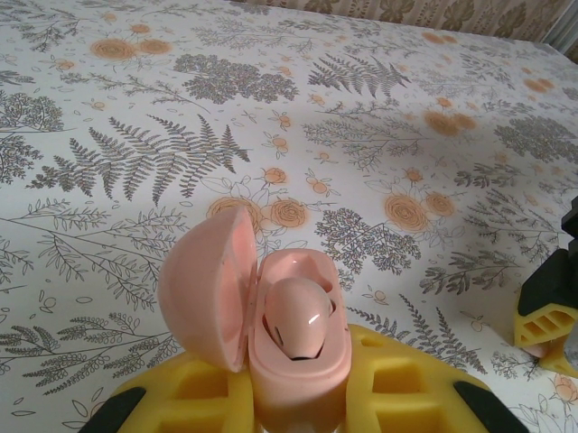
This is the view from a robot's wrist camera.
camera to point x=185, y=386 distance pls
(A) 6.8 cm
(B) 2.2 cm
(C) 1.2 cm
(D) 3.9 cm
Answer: (A)
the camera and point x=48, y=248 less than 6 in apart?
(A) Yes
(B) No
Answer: (B)
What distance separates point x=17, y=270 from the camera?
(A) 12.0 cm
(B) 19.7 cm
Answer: (B)
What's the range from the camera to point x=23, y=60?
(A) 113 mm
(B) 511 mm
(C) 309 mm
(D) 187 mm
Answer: (C)
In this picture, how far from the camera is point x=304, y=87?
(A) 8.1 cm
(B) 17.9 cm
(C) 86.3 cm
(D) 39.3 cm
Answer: (D)
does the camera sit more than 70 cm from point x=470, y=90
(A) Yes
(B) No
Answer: (B)
